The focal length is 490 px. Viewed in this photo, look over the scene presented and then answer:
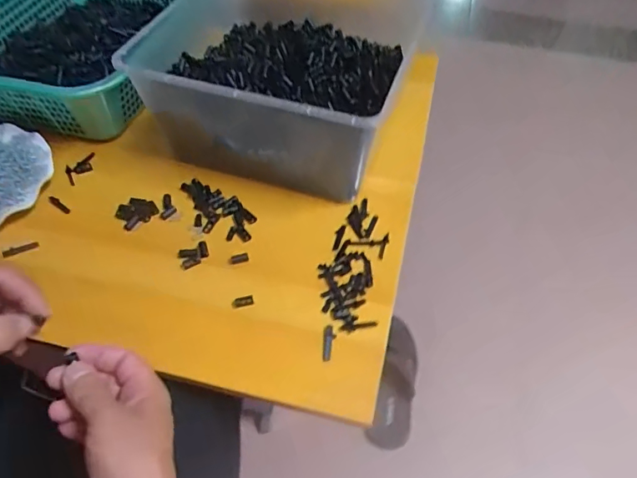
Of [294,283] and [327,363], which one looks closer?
[327,363]

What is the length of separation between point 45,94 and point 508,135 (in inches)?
69.00

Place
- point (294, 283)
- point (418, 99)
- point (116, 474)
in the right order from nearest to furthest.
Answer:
point (116, 474) < point (294, 283) < point (418, 99)

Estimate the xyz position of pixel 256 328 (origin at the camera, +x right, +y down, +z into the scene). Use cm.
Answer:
(-6.1, 8.8, 48.5)

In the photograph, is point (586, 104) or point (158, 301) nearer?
point (158, 301)

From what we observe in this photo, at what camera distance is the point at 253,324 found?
488mm

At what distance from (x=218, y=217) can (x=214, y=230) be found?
0.022 m

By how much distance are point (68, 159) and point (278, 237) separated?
1.025 feet

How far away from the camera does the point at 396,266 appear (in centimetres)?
54.0

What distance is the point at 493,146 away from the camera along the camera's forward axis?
197.6 centimetres

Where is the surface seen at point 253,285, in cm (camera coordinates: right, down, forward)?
(-6.8, 4.8, 51.5)

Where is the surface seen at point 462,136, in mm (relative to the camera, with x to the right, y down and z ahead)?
(591, -421, 2036)

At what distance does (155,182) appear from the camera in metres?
0.606

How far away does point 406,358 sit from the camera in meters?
0.937

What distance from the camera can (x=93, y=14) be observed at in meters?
0.851

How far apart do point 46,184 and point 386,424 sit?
0.693 meters

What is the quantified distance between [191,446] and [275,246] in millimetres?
222

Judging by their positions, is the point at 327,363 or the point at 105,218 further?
the point at 105,218

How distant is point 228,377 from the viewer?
456 millimetres

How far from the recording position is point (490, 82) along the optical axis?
1964 millimetres

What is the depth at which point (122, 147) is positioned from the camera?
0.653 metres

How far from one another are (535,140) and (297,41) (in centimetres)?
148.5

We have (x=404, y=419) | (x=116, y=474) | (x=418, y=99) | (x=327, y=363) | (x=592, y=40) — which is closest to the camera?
(x=116, y=474)
